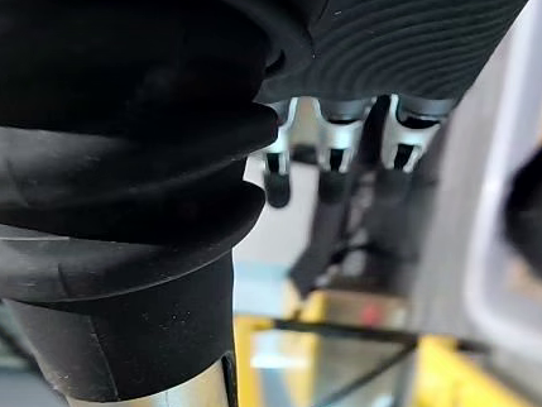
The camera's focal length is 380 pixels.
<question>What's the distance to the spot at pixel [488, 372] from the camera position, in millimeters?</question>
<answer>859 millimeters</answer>
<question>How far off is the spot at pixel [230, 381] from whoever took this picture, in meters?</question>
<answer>0.086 meters</answer>
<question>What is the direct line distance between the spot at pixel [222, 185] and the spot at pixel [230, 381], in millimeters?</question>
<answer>48 millimeters</answer>
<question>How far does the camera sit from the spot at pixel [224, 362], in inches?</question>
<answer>3.2 inches</answer>
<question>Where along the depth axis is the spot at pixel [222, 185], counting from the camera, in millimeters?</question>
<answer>68 millimeters</answer>
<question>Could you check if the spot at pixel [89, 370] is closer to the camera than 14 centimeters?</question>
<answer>yes</answer>
